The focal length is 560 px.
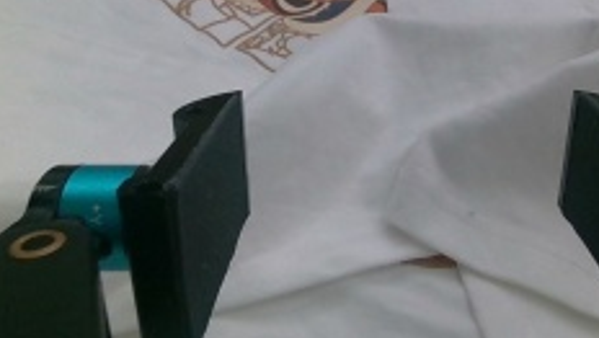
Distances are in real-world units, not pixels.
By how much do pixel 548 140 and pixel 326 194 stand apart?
8.6cm

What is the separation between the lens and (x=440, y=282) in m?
0.18

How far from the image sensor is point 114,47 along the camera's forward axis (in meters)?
0.26

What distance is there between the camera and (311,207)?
0.20 m

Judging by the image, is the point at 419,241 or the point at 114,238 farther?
the point at 419,241

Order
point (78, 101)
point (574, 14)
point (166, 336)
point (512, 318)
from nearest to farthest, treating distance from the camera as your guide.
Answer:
1. point (166, 336)
2. point (512, 318)
3. point (78, 101)
4. point (574, 14)

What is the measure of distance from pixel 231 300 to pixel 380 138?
9.1 cm

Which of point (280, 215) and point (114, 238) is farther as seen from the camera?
point (280, 215)

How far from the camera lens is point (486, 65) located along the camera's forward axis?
23.7 cm

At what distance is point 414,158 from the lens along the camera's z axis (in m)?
0.22

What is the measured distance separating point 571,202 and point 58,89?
205 mm

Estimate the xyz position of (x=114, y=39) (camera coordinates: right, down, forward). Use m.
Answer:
(-0.085, -0.060, 0.265)

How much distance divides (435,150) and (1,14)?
0.21 m

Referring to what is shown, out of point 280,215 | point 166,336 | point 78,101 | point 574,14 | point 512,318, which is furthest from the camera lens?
point 574,14

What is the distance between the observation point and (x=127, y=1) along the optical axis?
28.8 cm

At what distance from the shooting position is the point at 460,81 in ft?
0.78

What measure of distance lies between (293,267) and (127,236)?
0.364 ft

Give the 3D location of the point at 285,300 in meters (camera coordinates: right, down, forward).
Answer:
(-0.004, 0.040, 0.176)

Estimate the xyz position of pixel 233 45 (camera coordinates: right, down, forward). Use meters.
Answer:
(-0.031, -0.060, 0.268)

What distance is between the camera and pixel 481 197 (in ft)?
0.69

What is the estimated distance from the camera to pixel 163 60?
256 mm

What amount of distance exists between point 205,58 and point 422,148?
0.11 m

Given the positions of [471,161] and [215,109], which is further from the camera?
[471,161]
